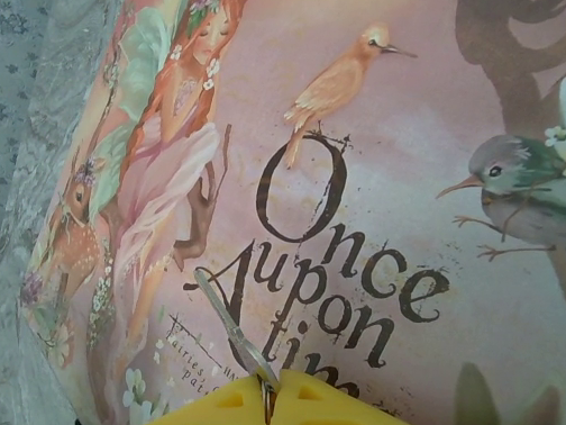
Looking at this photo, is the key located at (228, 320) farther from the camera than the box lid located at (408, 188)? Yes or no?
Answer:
Yes
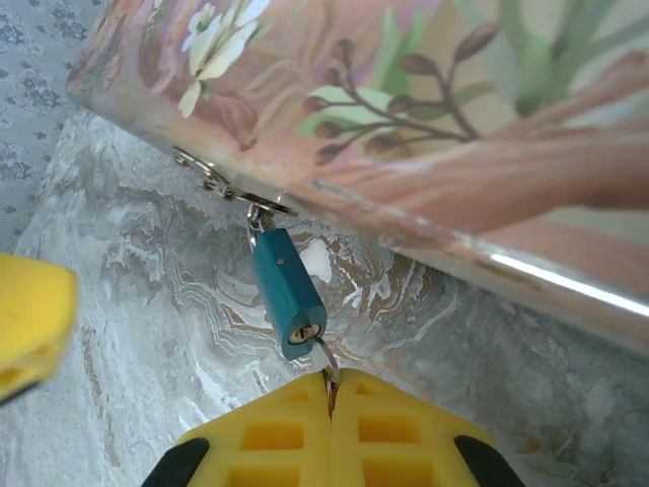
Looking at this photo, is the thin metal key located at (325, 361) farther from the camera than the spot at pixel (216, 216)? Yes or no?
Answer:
No
